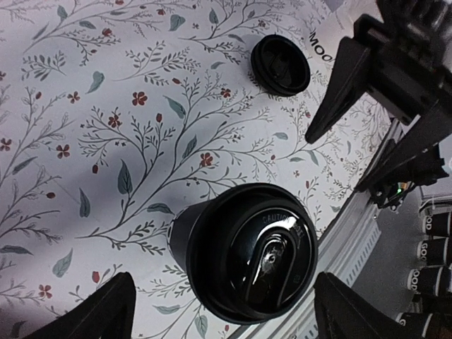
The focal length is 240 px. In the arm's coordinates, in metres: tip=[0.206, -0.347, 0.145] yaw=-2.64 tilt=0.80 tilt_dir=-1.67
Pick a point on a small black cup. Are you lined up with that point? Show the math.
Small black cup: at (244, 245)
Spot straight below the gripper: (199, 273)
Offset right in the picture ≈ 0.019 m
Offset up in the picture ≈ 0.016 m
Picture right, in the arm's axes = (cos(yaw), sin(yaw)) = (cos(-2.64), sin(-2.64)) = (-0.877, -0.481)
Picture up, in the arm's axes = (-sin(yaw), cos(yaw)) = (0.481, -0.877)
Move = offset right × picture right + offset up × picture up = 0.019 × (-0.877, -0.481) + 0.016 × (0.481, -0.877) = (-0.009, -0.023) m
New position = tip + move = (0.206, -0.347) + (-0.009, -0.023) = (0.197, -0.370) m
Distance to move = √((-0.009)² + (-0.023)²) = 0.025 m
Lined up (within 0.02 m)? 0.025 ≥ 0.02, so no
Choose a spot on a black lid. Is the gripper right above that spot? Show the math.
Black lid: at (280, 65)
Spot straight below the gripper: (199, 273)
Offset right in the picture ≈ 0.158 m
Offset up in the picture ≈ 0.232 m
Picture right, in the arm's axes = (cos(yaw), sin(yaw)) = (cos(-2.64), sin(-2.64)) = (-0.877, -0.481)
Picture up, in the arm's axes = (-sin(yaw), cos(yaw)) = (0.481, -0.877)
Move = offset right × picture right + offset up × picture up = 0.158 × (-0.877, -0.481) + 0.232 × (0.481, -0.877) = (-0.027, -0.279) m
New position = tip + move = (0.206, -0.347) + (-0.027, -0.279) = (0.179, -0.626) m
Distance to move = √((-0.027)² + (-0.279)²) = 0.280 m
Lined up (within 0.02 m)? 0.280 ≥ 0.02, so no
